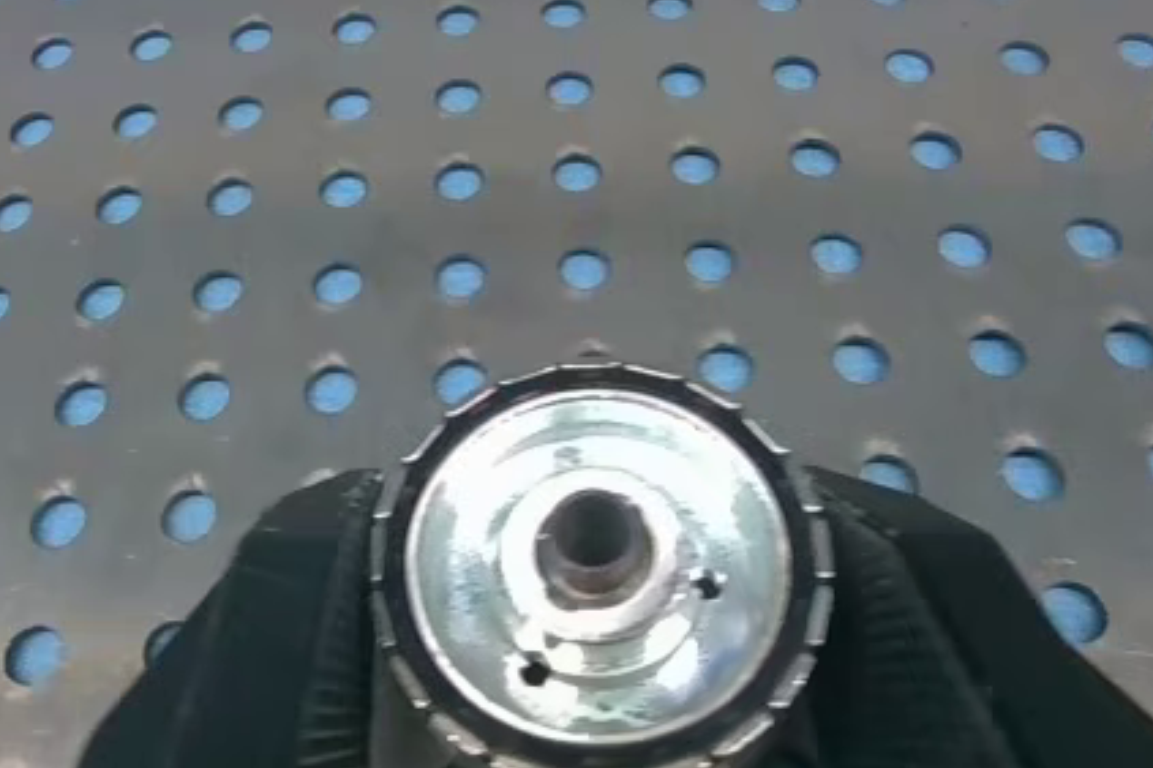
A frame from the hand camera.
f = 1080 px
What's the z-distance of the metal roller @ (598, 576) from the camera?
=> 8.8 centimetres.
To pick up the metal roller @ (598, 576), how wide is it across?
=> 3.9 centimetres.
